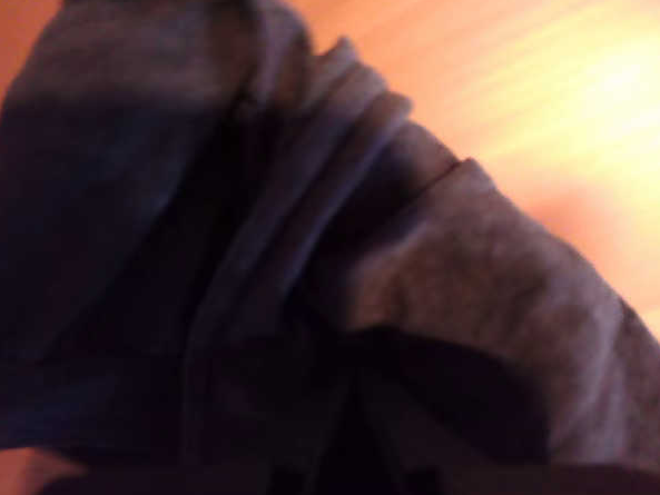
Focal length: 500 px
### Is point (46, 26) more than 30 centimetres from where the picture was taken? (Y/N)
N

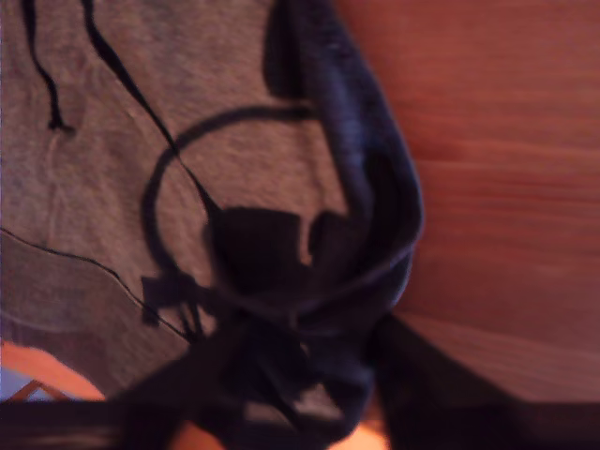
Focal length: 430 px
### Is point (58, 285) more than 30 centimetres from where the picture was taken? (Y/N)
N

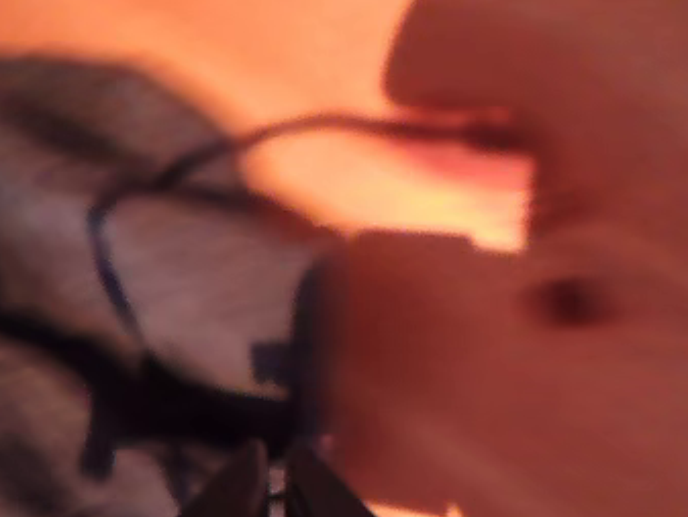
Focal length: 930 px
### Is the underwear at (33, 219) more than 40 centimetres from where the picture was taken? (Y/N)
N

